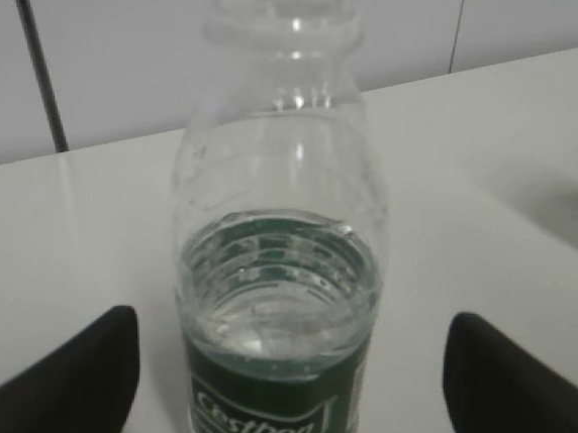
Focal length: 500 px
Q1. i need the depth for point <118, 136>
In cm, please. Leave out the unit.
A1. 39.7

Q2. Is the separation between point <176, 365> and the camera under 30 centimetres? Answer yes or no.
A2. Yes

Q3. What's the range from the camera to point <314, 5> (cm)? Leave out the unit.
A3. 42.5

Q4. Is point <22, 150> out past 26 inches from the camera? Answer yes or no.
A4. No

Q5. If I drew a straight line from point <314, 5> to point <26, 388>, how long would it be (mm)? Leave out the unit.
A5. 407

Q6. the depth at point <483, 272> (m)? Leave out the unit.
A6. 0.271

